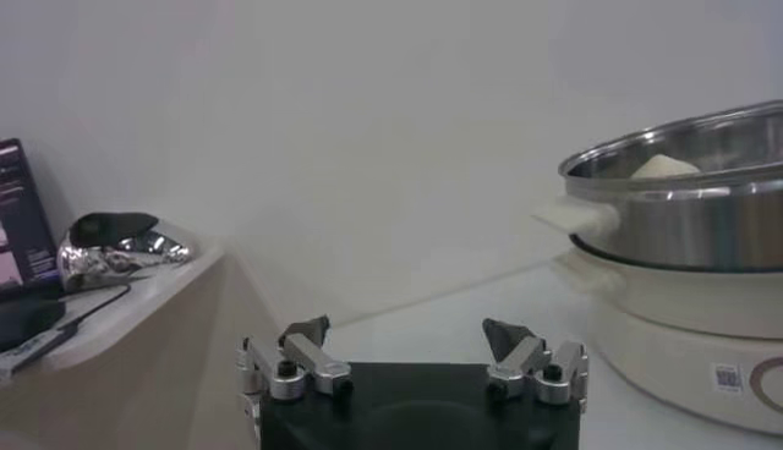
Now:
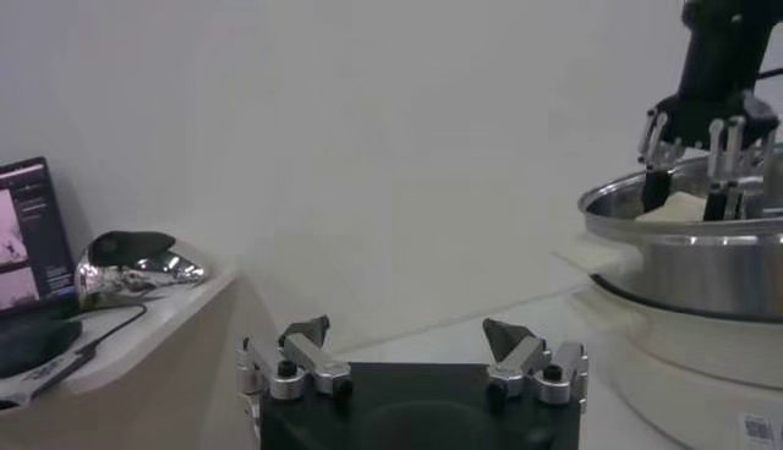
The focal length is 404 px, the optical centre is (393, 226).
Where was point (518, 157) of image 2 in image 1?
[502, 128]
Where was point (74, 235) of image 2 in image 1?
[54, 217]
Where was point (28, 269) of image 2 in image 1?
[9, 254]
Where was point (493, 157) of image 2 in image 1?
[478, 128]
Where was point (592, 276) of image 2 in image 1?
[571, 237]
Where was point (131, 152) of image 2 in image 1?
[109, 131]
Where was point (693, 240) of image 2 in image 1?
[669, 195]
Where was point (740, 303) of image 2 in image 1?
[714, 256]
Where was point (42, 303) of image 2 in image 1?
[25, 288]
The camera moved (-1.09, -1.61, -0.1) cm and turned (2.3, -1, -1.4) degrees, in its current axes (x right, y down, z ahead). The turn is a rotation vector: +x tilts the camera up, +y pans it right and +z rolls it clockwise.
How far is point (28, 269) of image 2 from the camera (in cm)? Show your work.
Match in image 1: (9, 254)
Lens distortion: small
With the camera's turn undone = (9, 254) rotated by (-2.3, 1, 1.4) degrees = (20, 261)
Disparity in x = 20 - 28 = -8 px, too small to triangulate
Depth: about 65.9 cm
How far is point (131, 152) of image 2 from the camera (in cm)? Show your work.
Match in image 1: (109, 131)
Lens distortion: small
With the camera's turn undone = (109, 131) rotated by (-2.3, 1, 1.4) degrees = (124, 142)
Disparity in y = 142 - 152 = -10 px
Pixels from centre = 142 - 226 = -84 px
Depth = (focal length * move down - pixels from centre * move ahead) / disparity = (404 * (-1.61) - (-84) * (-0.1)) / (-10) = (-650.44 - 8.4) / (-10) = -658.84 / (-10) = 65.9 cm
